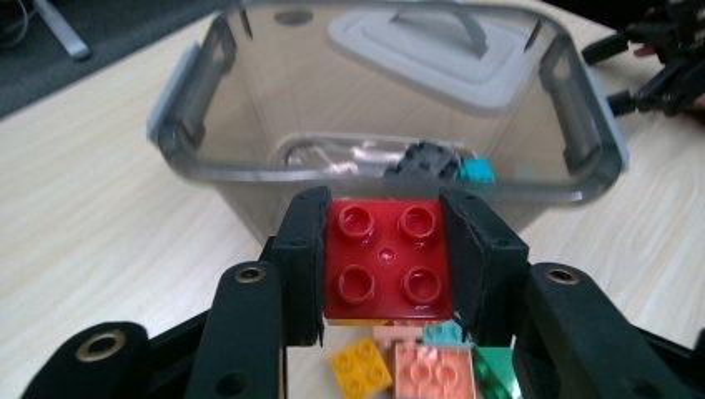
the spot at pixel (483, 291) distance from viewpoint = 3 inches
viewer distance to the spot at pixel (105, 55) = 56 inches
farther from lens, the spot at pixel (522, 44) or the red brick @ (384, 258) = the spot at pixel (522, 44)
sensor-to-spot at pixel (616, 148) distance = 7 inches
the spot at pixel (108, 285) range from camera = 11 inches
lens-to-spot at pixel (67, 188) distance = 13 inches
